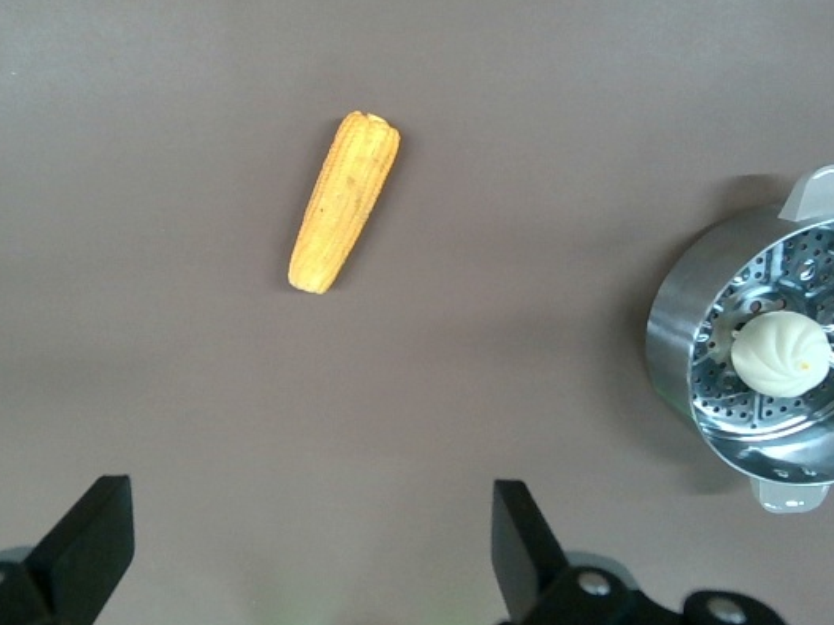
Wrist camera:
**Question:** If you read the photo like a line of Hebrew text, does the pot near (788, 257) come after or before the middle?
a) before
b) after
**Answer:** a) before

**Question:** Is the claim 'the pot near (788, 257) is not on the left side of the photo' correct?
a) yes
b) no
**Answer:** a) yes

